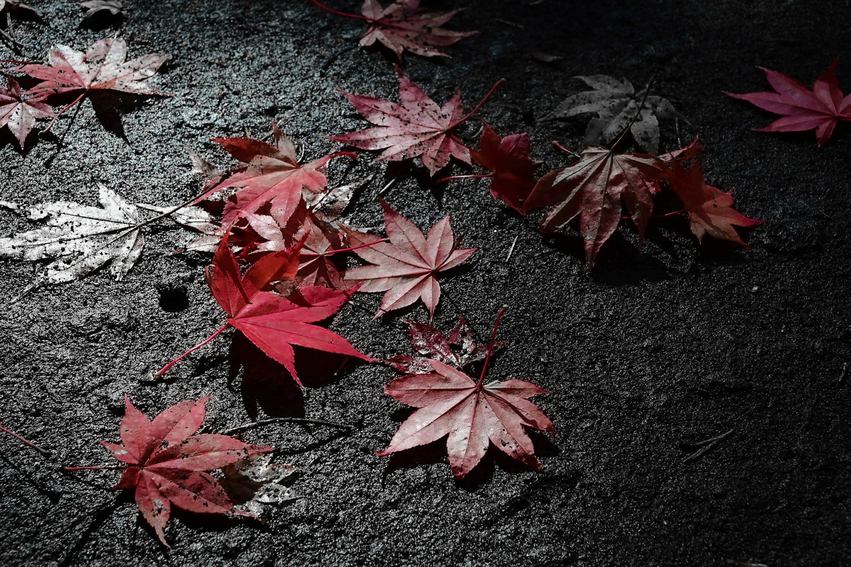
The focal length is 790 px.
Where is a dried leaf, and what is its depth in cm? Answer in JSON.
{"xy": [617, 112], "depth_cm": 36.9}
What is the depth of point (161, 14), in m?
0.406
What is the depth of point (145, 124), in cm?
36.2
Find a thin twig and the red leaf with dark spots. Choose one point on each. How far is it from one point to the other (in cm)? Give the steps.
Thin twig: pixel (285, 421), depth ≈ 28.3 cm
Red leaf with dark spots: pixel (467, 414), depth ≈ 27.7 cm
Gap in the image plane ≈ 6.5 cm
Depth gap = 28.3 − 27.7 = 0.6 cm
Straight-line distance = √(gap in the image plane² + depth gap²) = √(6.5² + 0.6²) = 6.5 cm
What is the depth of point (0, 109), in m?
0.351
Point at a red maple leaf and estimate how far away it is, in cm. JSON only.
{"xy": [273, 308], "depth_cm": 28.1}
